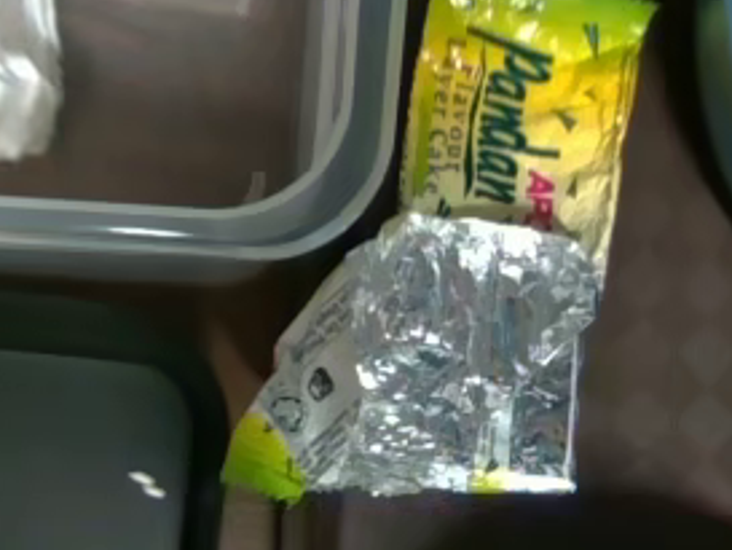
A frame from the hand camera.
depth from camera for the point at column 644, row 38
Give it in m. Tell me briefly.

Depth: 0.237 m.

distance camera the point at column 41, row 272
Give it in m. Answer in a sentence.

It's about 0.198 m away.

Estimate the camera's range to the point at column 722, row 500. Give it in m. Answer in a sentence.

I'd estimate 0.219 m.

Depth to the point at column 636, row 159, please. Give it in m. Tell me briefly.

Somewhere near 0.231 m.

what is distance of the point at column 521, row 135 to the camera
Give it in m. Answer in a sentence.

That's 0.218 m.

How much distance separates the camera from the point at column 564, row 162? Give it in m. Tell me briefly.

0.217 m.

Find out if the point at column 411, row 449 is farther than 0.5 m from the camera

No

